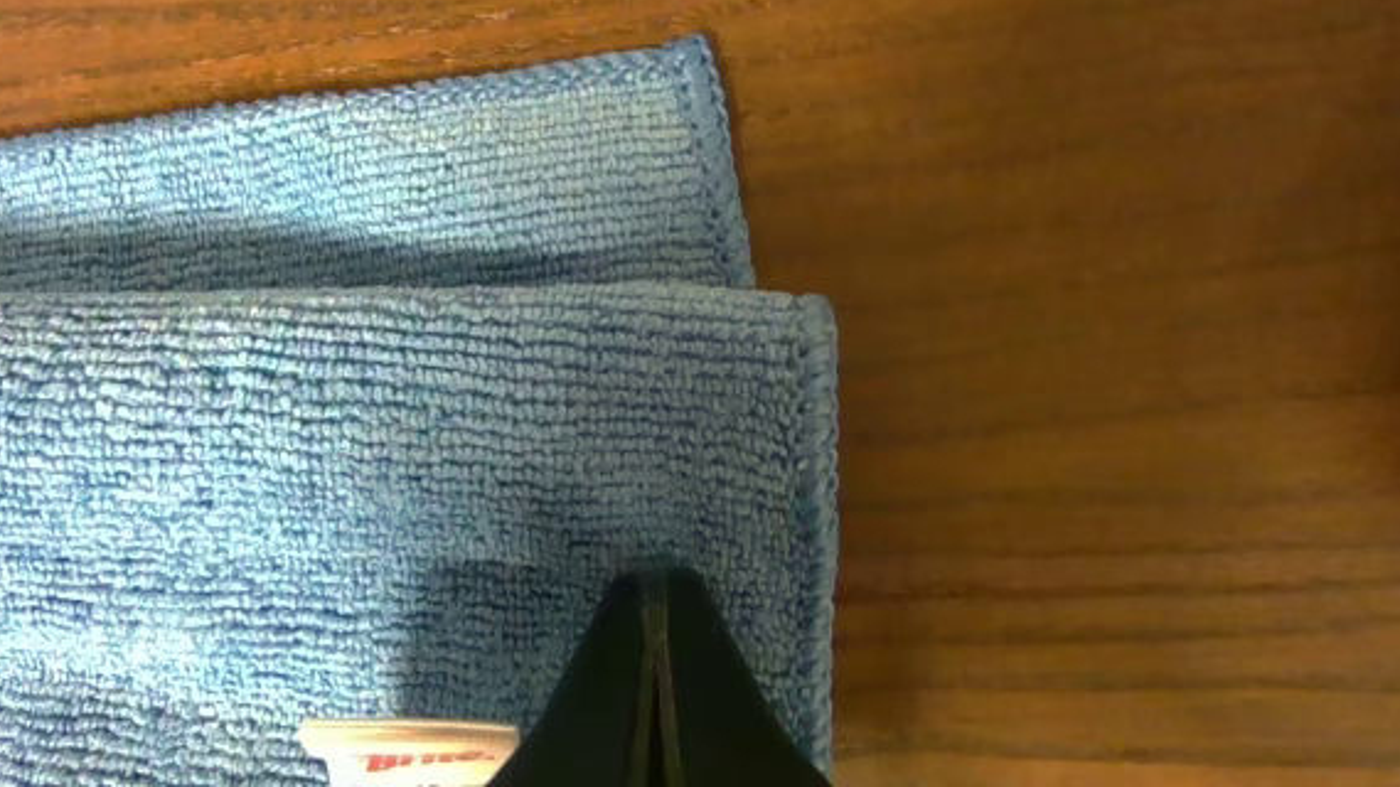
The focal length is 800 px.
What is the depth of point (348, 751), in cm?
9.9
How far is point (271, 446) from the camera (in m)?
0.10
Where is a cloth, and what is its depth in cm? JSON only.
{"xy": [338, 372], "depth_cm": 9.4}
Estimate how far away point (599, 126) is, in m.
0.10
